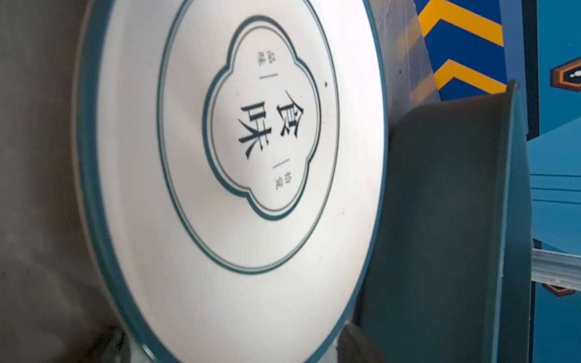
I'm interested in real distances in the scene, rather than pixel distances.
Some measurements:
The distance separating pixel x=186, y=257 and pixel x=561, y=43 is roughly 16.4 inches.
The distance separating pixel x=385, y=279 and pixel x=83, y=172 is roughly 7.8 inches.
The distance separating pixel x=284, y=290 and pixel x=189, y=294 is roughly 2.3 inches.
